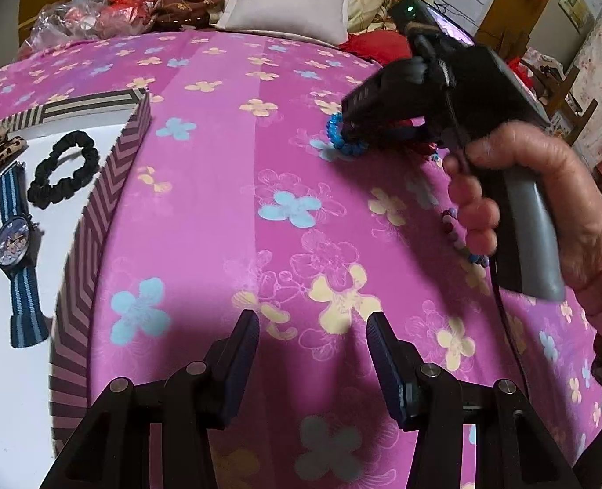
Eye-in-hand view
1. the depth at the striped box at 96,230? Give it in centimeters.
11.7 cm
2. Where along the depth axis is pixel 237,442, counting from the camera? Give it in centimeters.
9.8 cm
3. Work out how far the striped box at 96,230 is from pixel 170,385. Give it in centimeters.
10.1 cm
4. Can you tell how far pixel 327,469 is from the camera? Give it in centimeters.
9.7 cm
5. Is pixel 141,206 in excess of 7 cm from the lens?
Yes
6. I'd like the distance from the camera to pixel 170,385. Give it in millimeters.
67 mm
